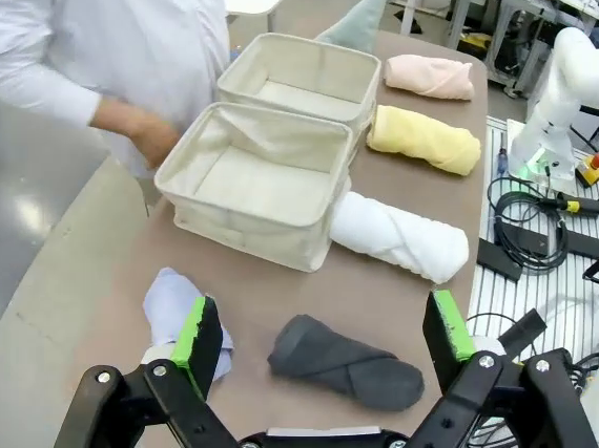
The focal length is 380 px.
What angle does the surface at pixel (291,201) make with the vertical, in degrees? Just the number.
89
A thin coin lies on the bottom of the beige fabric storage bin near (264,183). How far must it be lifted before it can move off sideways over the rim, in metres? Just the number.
0.125
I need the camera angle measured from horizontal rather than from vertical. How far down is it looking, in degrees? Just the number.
59
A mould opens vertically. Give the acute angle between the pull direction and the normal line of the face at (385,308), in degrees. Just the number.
0
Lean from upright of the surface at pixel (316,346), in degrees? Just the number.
88
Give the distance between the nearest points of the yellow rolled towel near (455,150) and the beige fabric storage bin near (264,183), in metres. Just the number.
0.084
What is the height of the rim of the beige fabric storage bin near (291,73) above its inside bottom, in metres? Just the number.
0.128
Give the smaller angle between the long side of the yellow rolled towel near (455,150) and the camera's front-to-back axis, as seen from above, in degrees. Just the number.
68
